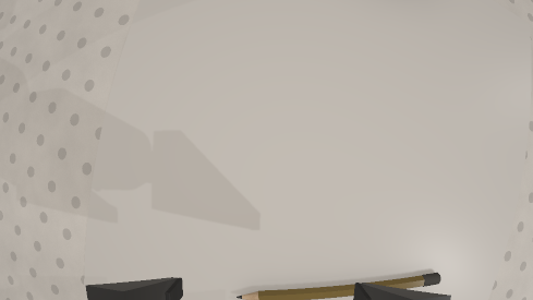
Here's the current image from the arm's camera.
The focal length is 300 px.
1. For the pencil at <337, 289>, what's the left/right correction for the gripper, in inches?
1.8in right.
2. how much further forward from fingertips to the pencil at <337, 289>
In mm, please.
About 49mm.
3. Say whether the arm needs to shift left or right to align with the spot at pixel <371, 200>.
That's right.
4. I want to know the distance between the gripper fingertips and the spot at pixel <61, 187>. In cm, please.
Looks like 17.6cm.
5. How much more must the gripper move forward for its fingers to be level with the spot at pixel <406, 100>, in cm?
I'd say 5.4cm.
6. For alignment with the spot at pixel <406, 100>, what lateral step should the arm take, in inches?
It's 3.7in right.
